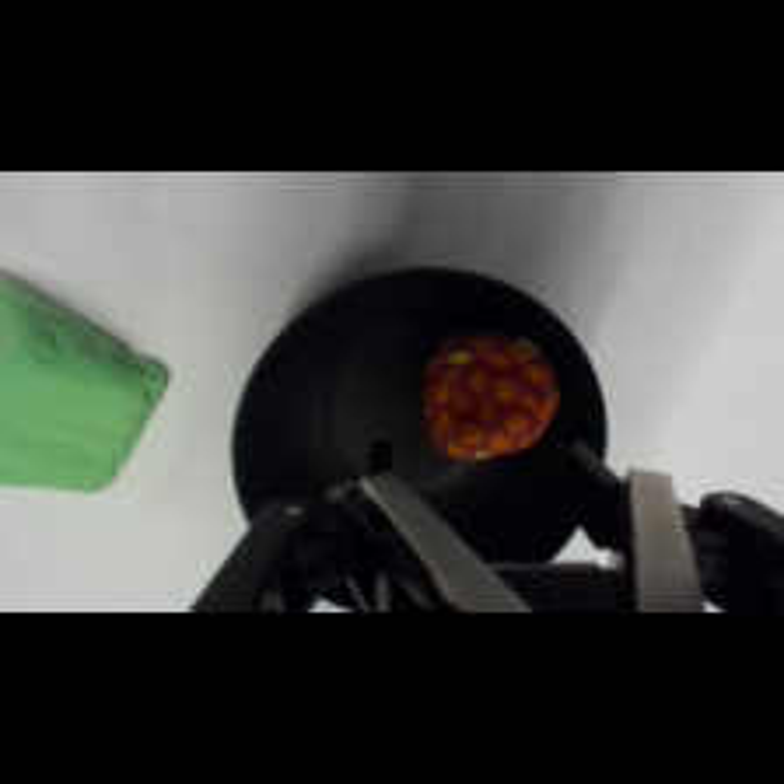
Q1. For someone standing across from the camera and looking straight back at it, is the green block at (71, 393) to the right or left of the red ball?
A1. right

Q2. From the camera's view, the space between the red ball and the green block at (71, 393) lies on which side of the green block at (71, 393), left or right?
A2. right

